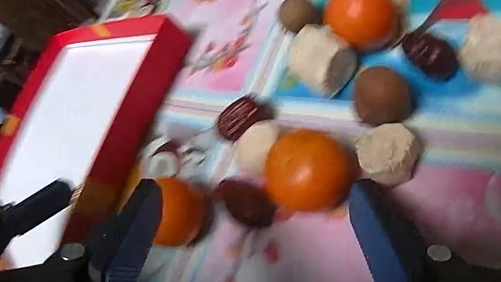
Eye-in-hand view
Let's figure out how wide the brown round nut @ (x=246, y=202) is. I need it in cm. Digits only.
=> 1.7
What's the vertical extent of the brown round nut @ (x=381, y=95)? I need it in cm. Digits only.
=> 1.9
